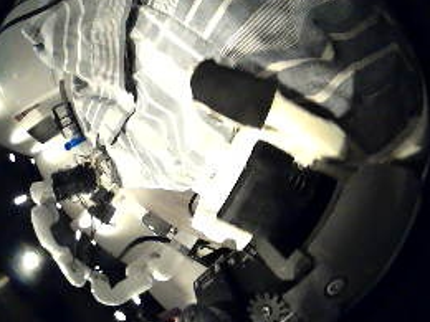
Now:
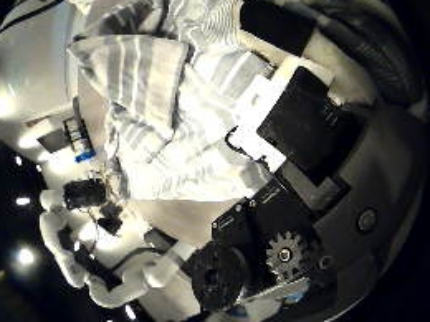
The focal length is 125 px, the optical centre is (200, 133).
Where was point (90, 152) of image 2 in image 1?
[79, 138]
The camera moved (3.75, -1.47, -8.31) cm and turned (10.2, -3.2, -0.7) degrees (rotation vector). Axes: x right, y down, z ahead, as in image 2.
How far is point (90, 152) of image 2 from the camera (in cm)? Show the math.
Match in image 1: (79, 138)
Lens distortion: too large to triangulate
Depth: about 94.5 cm
